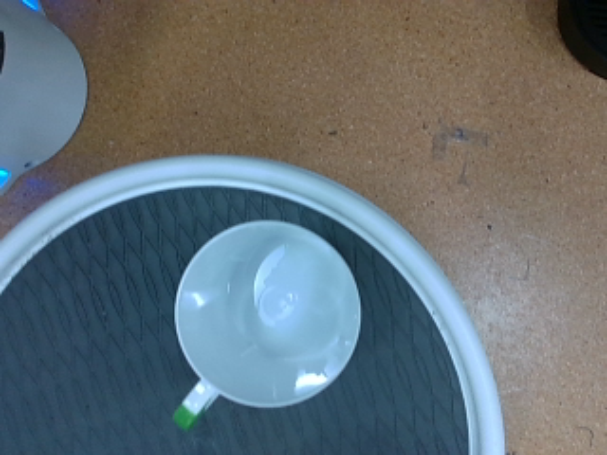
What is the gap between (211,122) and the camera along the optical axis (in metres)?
0.496

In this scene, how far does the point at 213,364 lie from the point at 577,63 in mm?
400

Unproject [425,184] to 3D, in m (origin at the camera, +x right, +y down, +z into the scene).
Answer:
(0.093, -0.035, 0.479)

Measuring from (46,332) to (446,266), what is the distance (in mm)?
298

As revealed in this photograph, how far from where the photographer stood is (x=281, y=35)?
498mm

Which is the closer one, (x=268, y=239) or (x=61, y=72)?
(x=268, y=239)

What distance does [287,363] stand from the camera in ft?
0.882

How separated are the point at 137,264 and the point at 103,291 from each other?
0.076 ft

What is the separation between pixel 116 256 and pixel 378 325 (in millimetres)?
145

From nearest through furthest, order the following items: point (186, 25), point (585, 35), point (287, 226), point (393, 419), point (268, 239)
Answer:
point (287, 226) → point (268, 239) → point (393, 419) → point (585, 35) → point (186, 25)

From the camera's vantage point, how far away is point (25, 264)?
1.038ft

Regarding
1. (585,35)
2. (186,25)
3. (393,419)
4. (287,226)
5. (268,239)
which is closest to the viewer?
(287,226)

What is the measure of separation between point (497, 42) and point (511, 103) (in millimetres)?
52

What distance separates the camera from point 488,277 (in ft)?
1.541

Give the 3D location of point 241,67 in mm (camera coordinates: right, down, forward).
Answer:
(-61, -137, 498)

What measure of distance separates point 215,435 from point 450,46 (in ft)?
1.174

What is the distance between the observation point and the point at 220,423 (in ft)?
0.998

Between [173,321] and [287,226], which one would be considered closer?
[287,226]

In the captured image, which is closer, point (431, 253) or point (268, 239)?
point (268, 239)

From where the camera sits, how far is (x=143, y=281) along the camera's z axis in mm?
313

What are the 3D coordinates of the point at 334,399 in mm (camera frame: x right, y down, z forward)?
(11, 89, 301)

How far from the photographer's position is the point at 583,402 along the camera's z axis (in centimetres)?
45.7

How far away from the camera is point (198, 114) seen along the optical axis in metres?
0.498
